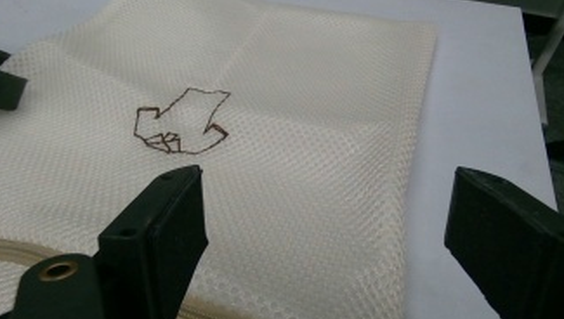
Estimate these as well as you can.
Input: What distance is the surface at x=485, y=252 from the camera at?
Output: 83 millimeters
Input: Camera distance of the surface at x=518, y=141?
Output: 234 millimeters
Input: Is the surface at x=167, y=92 nearer the camera than the surface at x=91, y=240 is?
Output: no
Input: What's the camera depth reading for the surface at x=45, y=11?
Output: 363 millimeters
Input: Range to the surface at x=521, y=155?
Output: 226 millimeters
Input: How far back from the lens is the surface at x=306, y=236?
Output: 182 millimeters
